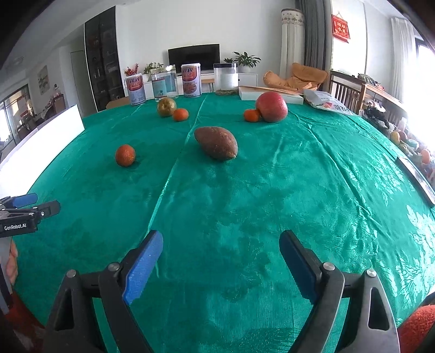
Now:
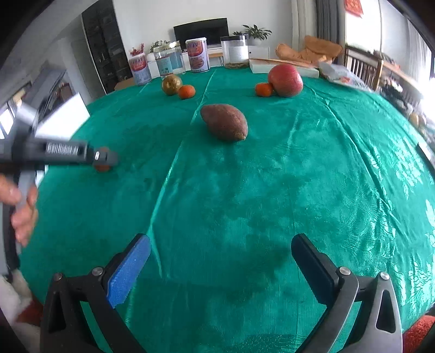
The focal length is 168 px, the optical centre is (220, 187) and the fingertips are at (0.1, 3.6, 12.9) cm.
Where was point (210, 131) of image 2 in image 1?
[204, 151]
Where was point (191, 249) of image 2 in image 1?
[188, 250]
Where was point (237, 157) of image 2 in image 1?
[227, 174]
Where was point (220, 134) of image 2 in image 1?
[213, 152]
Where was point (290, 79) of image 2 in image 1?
[276, 106]
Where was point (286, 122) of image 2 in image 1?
[271, 144]
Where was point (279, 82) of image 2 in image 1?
[265, 109]
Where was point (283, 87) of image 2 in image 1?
[269, 113]
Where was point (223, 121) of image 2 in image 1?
[217, 140]
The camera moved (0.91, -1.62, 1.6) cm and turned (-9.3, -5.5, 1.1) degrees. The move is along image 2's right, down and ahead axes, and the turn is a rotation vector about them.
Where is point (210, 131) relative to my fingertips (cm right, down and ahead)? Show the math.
In image 1: (204, 151)
Lens distortion: too large to triangulate
Depth: about 19.3 cm
Right of the camera: about -1.1 cm
Down from the camera: about -6.6 cm
From the fingertips = (right, down, depth) - fingertips = (-1.1, -6.6, 19.3) - (0.1, 3.6, 12.9) = (-1.2, -10.2, 6.4) cm
Would the fingertips close on that exact spot? no
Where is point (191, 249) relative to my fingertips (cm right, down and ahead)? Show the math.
In image 1: (188, 250)
Lens distortion: small
Corrected for the turn = (188, 250) rotated by (9.3, 5.5, -1.1) degrees = (206, 220)
Shift in y = 220 - 249 = -29 px
Pixels from centre = 220 - 187 = 33 px
Depth = (focal length * move down - pixels from centre * move ahead) / shift = (168 * (-1.62) - 33 * 1.6) / (-29) = (-272.16 - 52.8) / (-29) = -324.96 / (-29) = 11.2 cm
Right of the camera: about -2.0 cm
Down from the camera: about 4.4 cm
From the fingertips = (right, down, depth) - fingertips = (-2.0, 4.4, 11.2) - (0.1, 3.6, 12.9) = (-2.1, 0.8, -1.7) cm
Would the fingertips close on that exact spot? maybe
